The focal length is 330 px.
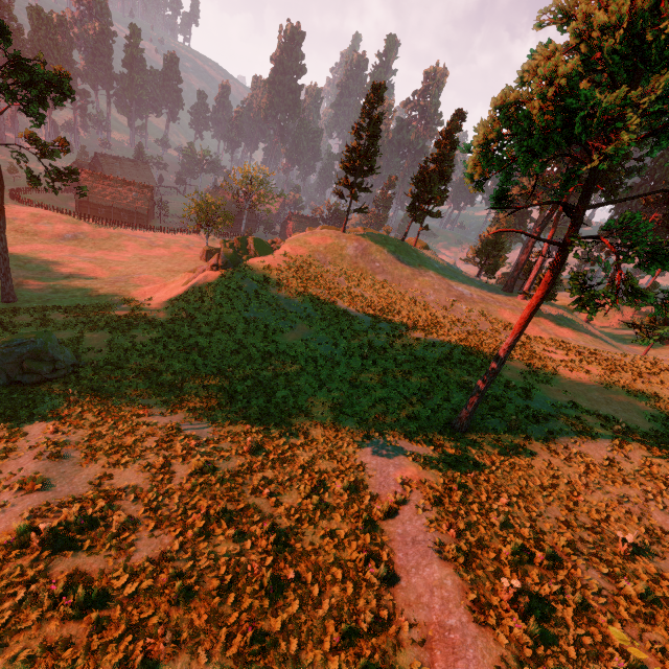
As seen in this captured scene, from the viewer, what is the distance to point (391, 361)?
23094 millimetres

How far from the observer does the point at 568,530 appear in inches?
468

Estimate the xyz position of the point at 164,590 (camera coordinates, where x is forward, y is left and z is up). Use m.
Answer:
(7.52, 3.82, -5.75)

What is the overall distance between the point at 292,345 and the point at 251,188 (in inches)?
2280

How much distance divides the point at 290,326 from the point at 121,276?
27.5 meters

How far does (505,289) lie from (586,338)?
1331 centimetres

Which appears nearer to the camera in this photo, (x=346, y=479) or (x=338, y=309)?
(x=346, y=479)

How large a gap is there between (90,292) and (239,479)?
32.9 metres

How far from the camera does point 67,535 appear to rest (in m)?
8.95

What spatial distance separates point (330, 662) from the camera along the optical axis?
6914 mm

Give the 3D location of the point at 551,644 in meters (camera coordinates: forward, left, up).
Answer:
(7.47, -4.84, -6.92)

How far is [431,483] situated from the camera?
1307cm

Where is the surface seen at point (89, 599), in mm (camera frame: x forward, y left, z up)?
(7273, 5330, -5762)

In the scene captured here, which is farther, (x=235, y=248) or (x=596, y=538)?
(x=235, y=248)

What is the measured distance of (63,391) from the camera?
63.5 feet

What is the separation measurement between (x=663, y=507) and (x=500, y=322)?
934 inches

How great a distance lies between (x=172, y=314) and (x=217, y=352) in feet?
26.0

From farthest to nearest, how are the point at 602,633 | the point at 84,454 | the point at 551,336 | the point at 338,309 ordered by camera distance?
the point at 551,336
the point at 338,309
the point at 84,454
the point at 602,633

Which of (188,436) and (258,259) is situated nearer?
(188,436)

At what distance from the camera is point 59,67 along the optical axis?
2456 cm

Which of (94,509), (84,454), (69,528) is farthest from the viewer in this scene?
(84,454)

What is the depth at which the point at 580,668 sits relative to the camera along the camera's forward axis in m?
7.17

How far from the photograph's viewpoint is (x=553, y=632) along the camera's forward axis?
7.77m
